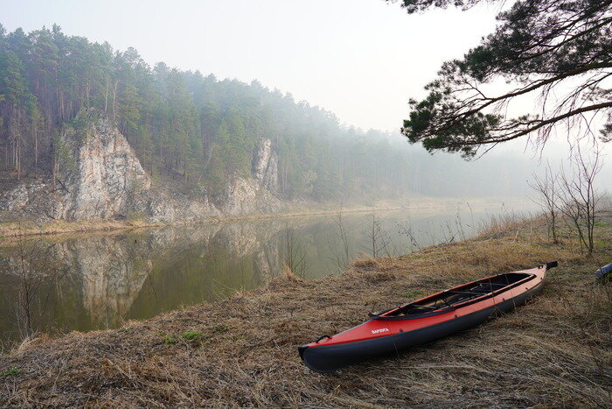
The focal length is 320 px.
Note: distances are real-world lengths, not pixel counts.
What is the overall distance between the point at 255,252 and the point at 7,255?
11324 mm

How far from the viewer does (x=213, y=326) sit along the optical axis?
4832 mm

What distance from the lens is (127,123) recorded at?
36094mm

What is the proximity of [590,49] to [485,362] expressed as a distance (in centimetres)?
487

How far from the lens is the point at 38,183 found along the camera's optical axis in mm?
25828

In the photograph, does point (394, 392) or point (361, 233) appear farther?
point (361, 233)

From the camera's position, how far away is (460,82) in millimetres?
5172

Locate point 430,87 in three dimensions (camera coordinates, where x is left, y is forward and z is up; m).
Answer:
(-2.06, 5.36, 1.94)

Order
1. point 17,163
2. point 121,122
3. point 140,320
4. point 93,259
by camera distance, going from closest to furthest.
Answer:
point 140,320, point 93,259, point 17,163, point 121,122

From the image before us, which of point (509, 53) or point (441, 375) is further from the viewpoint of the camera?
point (509, 53)

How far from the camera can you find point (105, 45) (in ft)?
166

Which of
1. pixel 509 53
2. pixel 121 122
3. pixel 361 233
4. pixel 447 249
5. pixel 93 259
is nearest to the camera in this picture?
pixel 509 53

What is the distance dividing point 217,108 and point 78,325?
39.8 metres

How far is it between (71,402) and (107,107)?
39.5 meters

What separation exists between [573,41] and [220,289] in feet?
28.9

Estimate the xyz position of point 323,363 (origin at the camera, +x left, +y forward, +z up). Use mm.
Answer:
(-163, 2943, -1438)

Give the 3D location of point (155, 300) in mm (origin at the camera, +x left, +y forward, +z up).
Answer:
(3933, 8445, -2508)

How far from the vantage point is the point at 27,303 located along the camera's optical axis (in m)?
5.72

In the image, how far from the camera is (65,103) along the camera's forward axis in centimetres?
3666

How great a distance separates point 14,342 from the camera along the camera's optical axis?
5344 mm

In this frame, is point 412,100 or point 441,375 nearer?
point 441,375

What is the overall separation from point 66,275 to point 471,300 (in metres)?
12.9

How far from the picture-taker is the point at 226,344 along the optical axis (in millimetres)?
4039
